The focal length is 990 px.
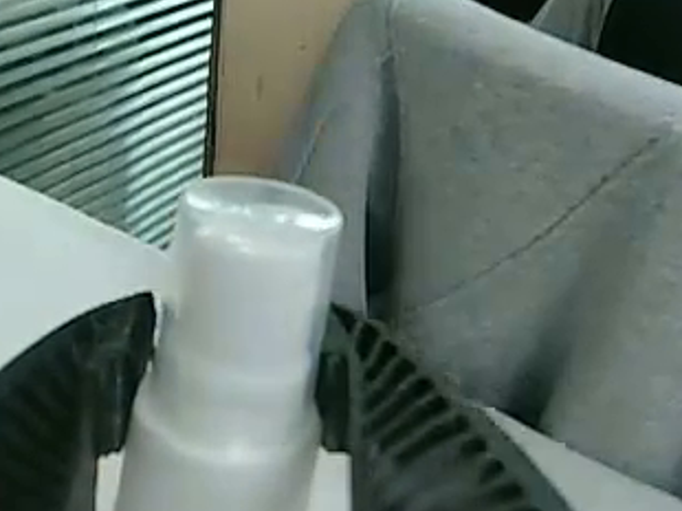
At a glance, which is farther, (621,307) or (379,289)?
(379,289)

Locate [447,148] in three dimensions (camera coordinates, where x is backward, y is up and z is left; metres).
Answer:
(-0.523, 0.056, -0.056)

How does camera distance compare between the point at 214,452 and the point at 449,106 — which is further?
the point at 449,106

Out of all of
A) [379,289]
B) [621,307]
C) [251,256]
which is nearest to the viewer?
[251,256]

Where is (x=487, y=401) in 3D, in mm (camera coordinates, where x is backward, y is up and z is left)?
(-576, -81, -82)

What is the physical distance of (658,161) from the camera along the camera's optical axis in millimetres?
452

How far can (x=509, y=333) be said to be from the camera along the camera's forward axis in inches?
21.59

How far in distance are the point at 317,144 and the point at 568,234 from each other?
5.97 inches

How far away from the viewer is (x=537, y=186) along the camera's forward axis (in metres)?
0.496

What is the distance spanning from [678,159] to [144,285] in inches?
12.16

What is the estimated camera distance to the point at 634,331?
0.492 m

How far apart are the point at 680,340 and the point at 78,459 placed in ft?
1.395

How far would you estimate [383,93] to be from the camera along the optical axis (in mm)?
537

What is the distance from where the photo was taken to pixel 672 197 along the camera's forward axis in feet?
1.492

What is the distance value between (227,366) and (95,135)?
106.4 centimetres

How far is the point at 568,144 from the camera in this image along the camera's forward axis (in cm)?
47.6

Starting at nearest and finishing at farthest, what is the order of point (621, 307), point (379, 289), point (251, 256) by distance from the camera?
1. point (251, 256)
2. point (621, 307)
3. point (379, 289)

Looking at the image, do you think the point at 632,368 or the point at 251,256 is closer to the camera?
the point at 251,256

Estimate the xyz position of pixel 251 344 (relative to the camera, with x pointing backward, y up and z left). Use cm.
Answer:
(-11.6, -1.0, 1.0)

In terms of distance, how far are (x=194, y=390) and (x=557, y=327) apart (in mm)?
430

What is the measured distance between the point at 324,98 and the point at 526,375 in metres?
0.188

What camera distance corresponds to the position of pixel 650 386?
0.501 metres

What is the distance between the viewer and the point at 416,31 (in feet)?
1.672
